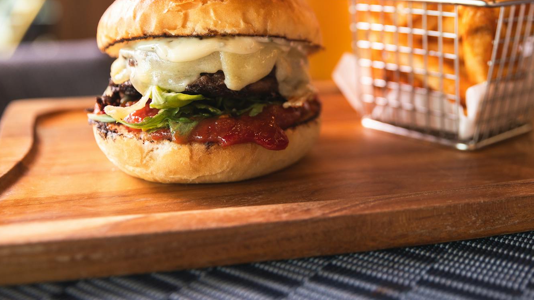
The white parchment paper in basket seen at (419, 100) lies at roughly 42.9cm from the camera.
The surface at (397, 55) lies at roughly 42.8cm from the camera.
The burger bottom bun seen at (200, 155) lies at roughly 35.4cm from the camera.
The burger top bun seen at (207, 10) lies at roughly 35.3cm from the camera.
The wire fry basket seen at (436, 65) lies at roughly 41.2cm from the camera.
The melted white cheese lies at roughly 36.4cm from the camera.
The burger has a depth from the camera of 36.6cm.
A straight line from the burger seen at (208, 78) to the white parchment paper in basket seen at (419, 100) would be 12.4cm long.
